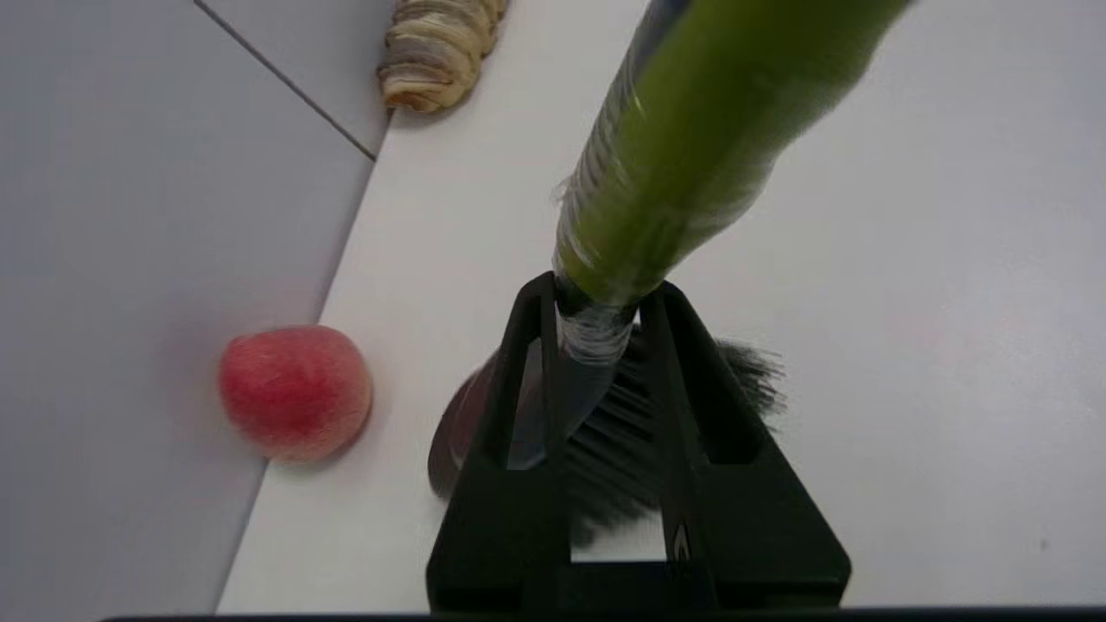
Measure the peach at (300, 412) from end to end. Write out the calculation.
True size ≈ 7.2 cm
Opposite edges: (284, 327), (310, 462)
Size in pixels = √((310 - 284)² + (462 - 327)²) = 137 px
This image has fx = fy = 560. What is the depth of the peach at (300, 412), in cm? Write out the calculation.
Depth = focal length · true size / size in pixels = 560 · 7.2 / 137 = 29.4 cm
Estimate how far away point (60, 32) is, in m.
0.220
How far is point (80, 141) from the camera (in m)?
0.230
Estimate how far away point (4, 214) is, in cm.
21.2
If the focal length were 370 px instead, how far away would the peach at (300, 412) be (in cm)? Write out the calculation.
Depth = focal length · true size / size in pixels = 370 · 7.2 / 137 = 19.4 cm
